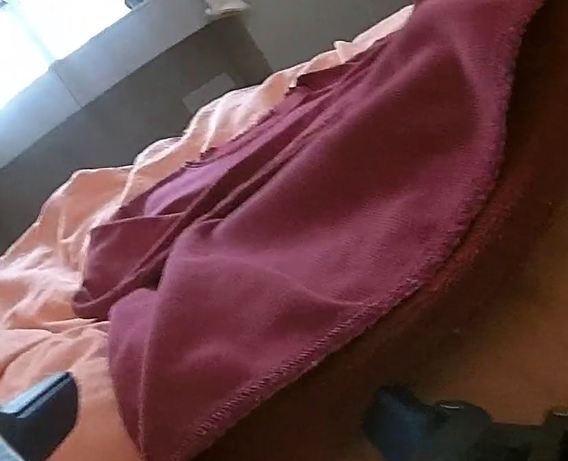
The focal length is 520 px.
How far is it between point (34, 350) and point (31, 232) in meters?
0.58

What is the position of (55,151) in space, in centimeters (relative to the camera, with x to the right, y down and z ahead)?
(-103.0, -36.8, 216.6)

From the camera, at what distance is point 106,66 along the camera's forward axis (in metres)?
1.71

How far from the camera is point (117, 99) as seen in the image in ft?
7.25

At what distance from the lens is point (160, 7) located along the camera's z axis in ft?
5.60

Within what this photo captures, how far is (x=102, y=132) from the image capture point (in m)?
2.23

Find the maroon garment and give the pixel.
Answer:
(320, 221)

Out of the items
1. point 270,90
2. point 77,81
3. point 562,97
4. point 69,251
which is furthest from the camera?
point 77,81

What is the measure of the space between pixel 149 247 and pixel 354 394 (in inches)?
13.06

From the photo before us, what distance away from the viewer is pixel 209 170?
52.0 cm

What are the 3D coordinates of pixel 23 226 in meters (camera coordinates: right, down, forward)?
(-1.205, -0.028, 2.192)

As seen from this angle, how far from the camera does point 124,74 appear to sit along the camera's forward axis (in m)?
1.75

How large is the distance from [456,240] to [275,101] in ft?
1.75

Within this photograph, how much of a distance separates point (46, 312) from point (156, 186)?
7.82 inches

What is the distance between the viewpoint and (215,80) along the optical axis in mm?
2326

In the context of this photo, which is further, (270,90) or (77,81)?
(77,81)

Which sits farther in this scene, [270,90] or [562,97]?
[270,90]

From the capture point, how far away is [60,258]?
62.8 cm
